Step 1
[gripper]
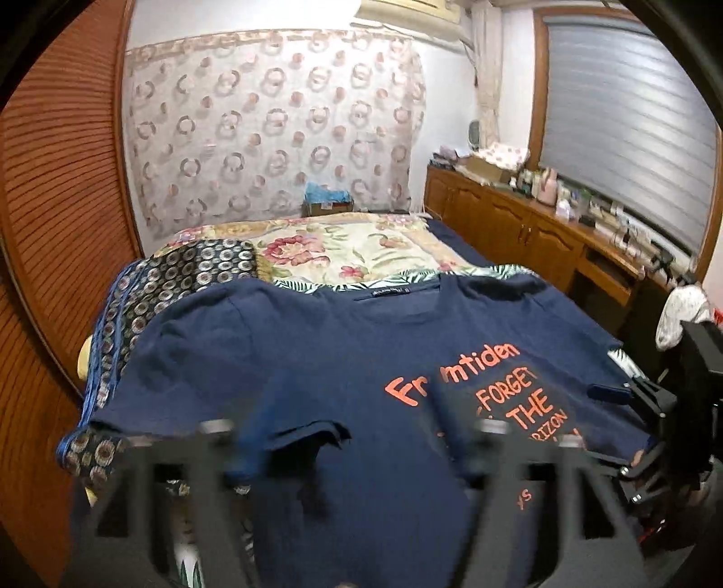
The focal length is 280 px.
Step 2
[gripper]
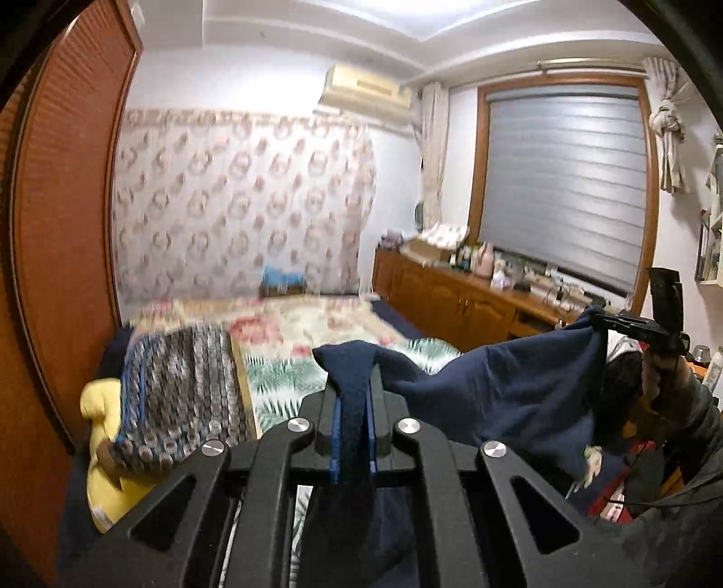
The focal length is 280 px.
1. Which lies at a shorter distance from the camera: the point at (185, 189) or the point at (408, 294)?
the point at (185, 189)
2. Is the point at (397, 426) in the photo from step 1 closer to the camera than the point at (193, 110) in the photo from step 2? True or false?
true
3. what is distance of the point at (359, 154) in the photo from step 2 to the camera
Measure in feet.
7.1 ft
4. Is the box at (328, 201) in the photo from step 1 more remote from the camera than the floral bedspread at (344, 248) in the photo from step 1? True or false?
true
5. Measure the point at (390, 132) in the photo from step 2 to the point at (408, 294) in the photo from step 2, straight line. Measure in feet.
5.0 ft
